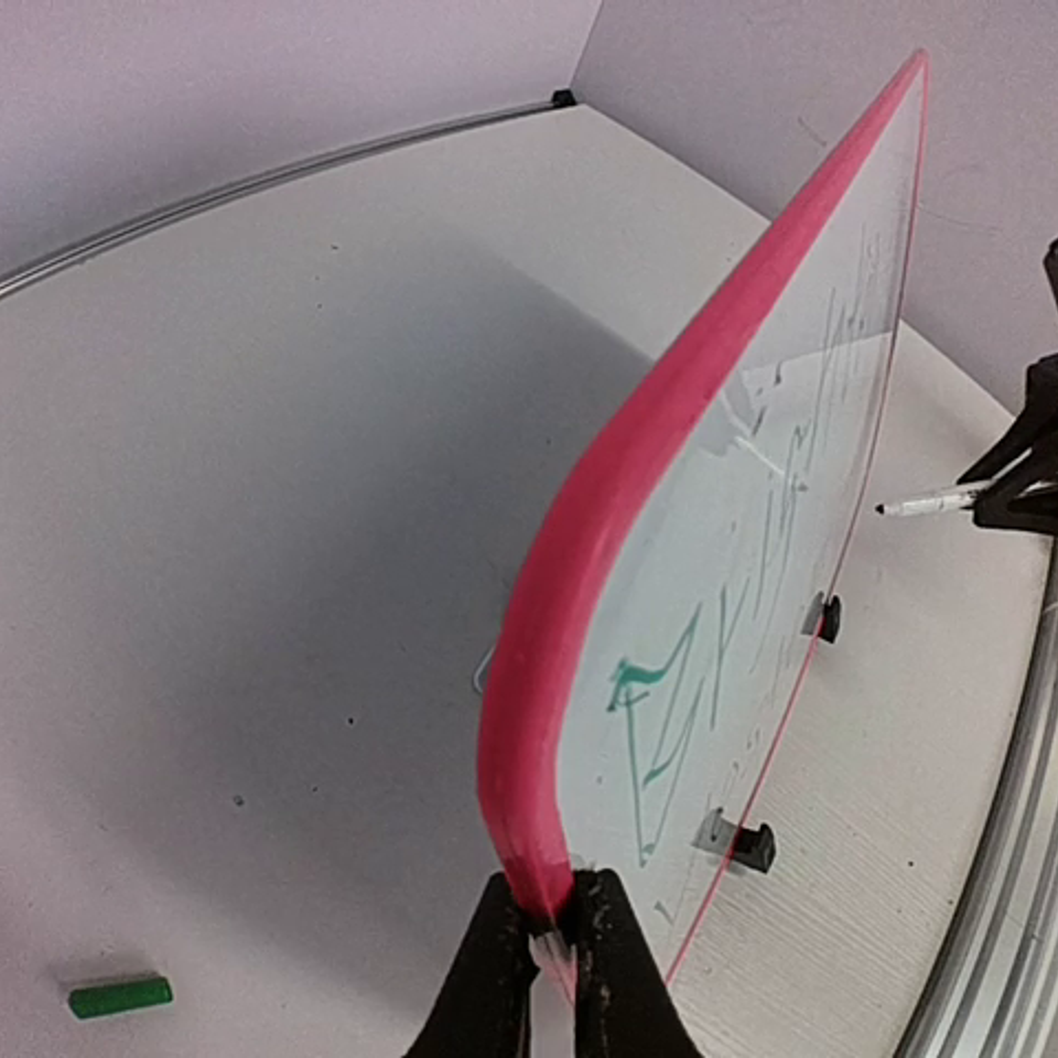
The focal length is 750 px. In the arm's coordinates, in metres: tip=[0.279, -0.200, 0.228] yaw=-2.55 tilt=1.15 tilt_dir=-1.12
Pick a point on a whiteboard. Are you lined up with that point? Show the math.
Whiteboard: at (655, 640)
Going straight down, the gripper lands at: (564, 895)
Gap right in the picture ≈ -0.001 m
Gap up in the picture ≈ 0.022 m
Picture right, in the arm's axes = (cos(yaw), sin(yaw)) = (cos(-2.55), sin(-2.55)) = (-0.830, -0.558)
Picture up, in the arm's axes = (-sin(yaw), cos(yaw)) = (0.558, -0.830)
Move = gap right · picture right + gap up · picture up = -0.001 · (-0.830, -0.558) + 0.022 · (0.558, -0.830) = (0.013, -0.018) m
Goal = tip + move = (0.279, -0.200) + (0.013, -0.018) = (0.292, -0.218) m
Length of the move = √(0.013² + (-0.018)²) = 0.022 m
Lined up (within 0.02 m)? 0.022 ≥ 0.02, so no
